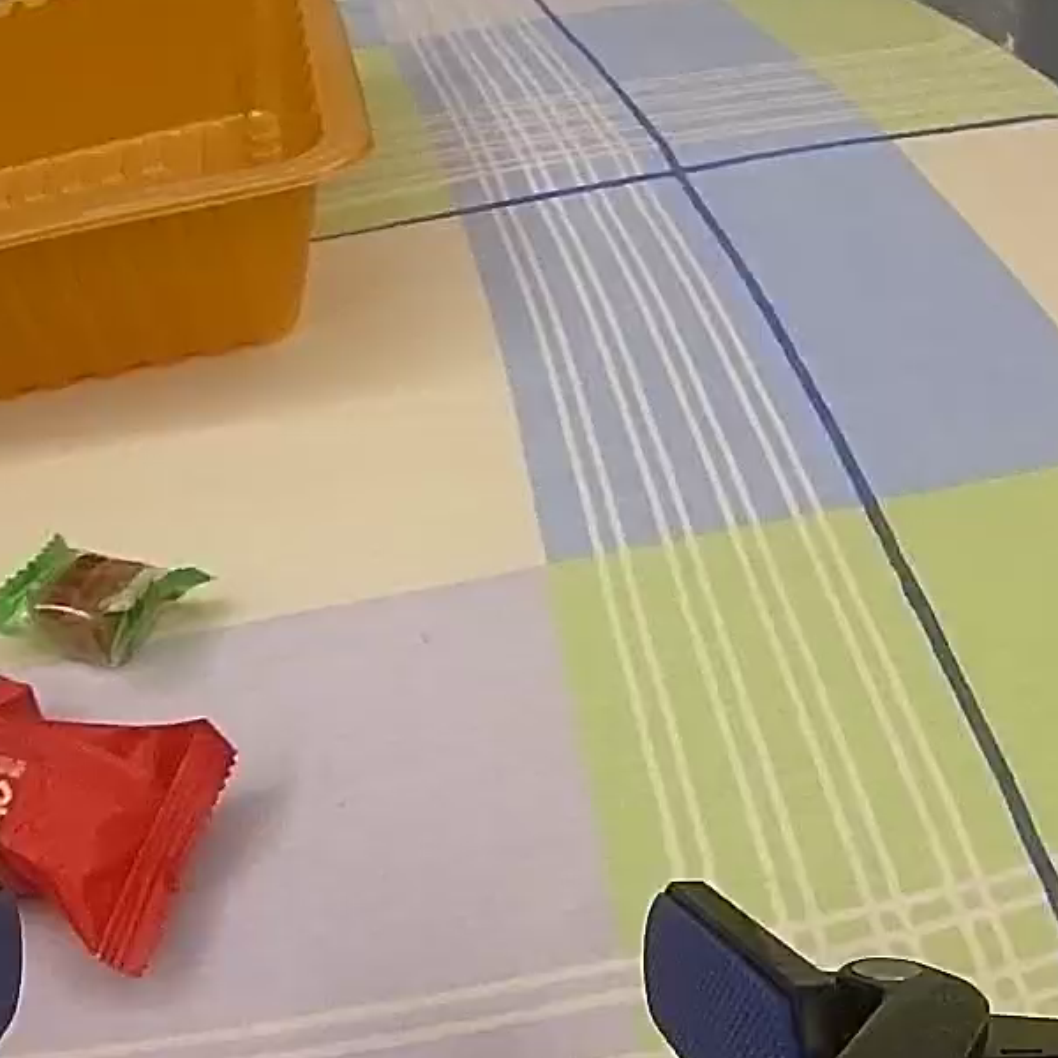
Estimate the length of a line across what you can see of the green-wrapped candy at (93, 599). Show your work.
Real size ≈ 2.3 cm
Opposite edges: (80, 661), (104, 554)
Size in pixels = √((104 - 80)² + (661 - 554)²) = 110 px
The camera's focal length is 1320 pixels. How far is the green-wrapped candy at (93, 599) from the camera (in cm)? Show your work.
Distance from the camera = focal length · real size / size in pixels = 1320 · 2.3 / 110 = 27.6 cm
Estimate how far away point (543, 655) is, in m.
0.255
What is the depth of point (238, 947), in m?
0.216
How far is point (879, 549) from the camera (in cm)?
25.6
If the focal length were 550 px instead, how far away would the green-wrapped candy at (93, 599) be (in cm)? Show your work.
Distance from the camera = focal length · real size / size in pixels = 550 · 2.3 / 110 = 11.5 cm
